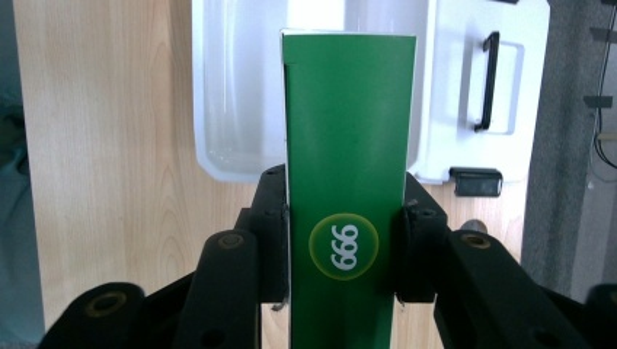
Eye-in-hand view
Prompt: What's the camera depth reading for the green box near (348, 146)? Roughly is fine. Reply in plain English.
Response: Estimated at 8 cm.

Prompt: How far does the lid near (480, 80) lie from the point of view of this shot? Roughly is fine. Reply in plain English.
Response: The camera is 37 cm from the lid near (480, 80).

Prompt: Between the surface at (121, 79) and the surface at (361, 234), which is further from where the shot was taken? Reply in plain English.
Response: The surface at (121, 79) lies farther out.

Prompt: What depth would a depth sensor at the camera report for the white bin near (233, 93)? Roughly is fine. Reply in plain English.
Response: Estimated at 34 cm.

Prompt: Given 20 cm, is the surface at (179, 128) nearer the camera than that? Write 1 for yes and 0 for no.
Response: 0

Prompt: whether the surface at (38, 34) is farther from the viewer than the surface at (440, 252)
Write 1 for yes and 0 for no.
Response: 1

